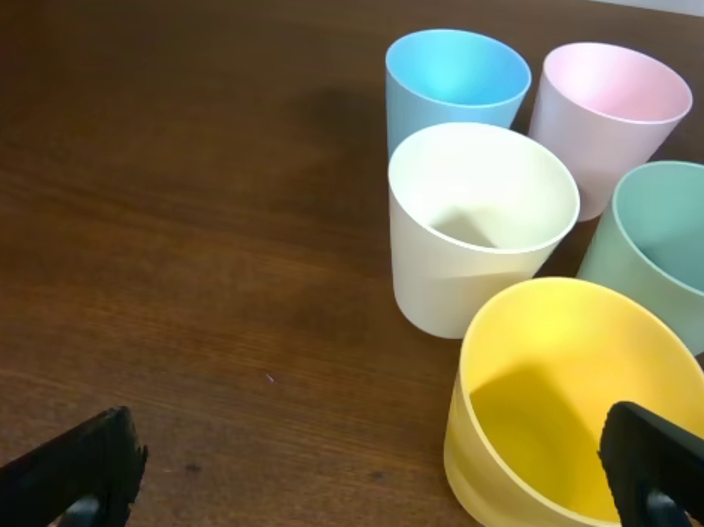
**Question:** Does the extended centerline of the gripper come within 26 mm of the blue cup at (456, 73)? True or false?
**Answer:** False.

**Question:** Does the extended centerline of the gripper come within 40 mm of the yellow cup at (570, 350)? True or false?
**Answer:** False.

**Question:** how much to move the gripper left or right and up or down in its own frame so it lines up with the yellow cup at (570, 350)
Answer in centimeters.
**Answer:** It's 7.4 cm right and 4.0 cm down.

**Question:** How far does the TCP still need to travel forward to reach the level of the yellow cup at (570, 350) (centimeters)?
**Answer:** Roughly 8.0 cm.

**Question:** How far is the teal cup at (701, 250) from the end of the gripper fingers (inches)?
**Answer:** Close to 8.3 in.

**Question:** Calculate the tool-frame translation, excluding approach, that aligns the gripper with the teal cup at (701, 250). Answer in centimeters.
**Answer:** Move the gripper 15.6 cm right and 2.5 cm down.

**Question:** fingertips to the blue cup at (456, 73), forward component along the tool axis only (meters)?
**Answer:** That'd be 0.234 m.

